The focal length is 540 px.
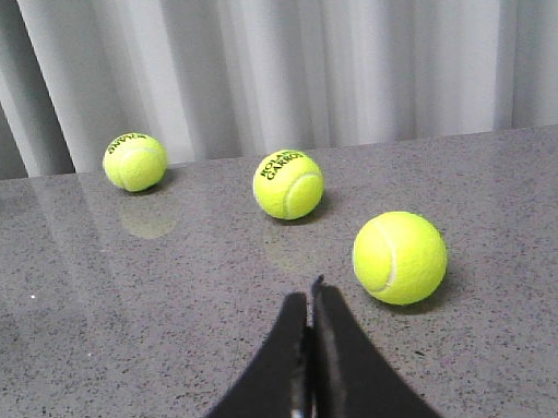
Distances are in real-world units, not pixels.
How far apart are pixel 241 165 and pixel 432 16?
290 mm

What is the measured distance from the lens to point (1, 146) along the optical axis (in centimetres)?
75.4

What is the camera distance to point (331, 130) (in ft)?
2.302

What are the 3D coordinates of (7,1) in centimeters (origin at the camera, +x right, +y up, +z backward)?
(-32.1, 24.6, -64.6)

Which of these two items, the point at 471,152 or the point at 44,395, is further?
the point at 471,152

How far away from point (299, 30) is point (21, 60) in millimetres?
346

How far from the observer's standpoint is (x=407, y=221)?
37.7 centimetres

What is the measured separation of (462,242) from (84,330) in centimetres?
31.0

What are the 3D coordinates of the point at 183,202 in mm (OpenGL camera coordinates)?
(-104, 7, -597)

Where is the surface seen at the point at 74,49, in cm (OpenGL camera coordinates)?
(-24.7, 19.4, -66.0)

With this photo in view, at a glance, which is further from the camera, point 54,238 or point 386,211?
point 54,238

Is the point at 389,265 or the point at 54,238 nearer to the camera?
the point at 389,265

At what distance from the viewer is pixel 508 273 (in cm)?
40.7

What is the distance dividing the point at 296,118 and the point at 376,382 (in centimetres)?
62.1

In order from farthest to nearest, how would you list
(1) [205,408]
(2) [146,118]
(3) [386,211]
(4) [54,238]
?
1. (2) [146,118]
2. (4) [54,238]
3. (3) [386,211]
4. (1) [205,408]

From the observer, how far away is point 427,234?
14.61 inches

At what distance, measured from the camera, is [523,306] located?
374 millimetres

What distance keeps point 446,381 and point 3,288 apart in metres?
0.383

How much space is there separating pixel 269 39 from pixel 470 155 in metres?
0.270

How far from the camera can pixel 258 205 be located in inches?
22.22

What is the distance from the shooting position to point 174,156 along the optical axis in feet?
2.346

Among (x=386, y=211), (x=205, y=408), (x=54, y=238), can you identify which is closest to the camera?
(x=205, y=408)

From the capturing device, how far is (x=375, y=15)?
0.606 meters
